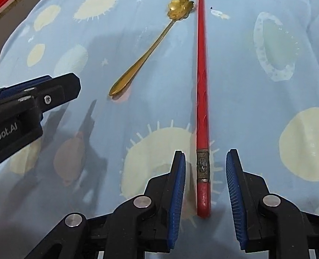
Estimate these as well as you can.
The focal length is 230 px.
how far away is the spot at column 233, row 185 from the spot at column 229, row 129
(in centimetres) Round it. 5 centimetres
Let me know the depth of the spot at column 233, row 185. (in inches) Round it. 4 inches
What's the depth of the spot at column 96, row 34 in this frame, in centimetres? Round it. 23 centimetres
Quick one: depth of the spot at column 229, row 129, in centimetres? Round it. 14 centimetres
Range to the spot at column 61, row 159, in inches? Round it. 7 inches
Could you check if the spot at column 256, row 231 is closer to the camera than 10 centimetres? Yes
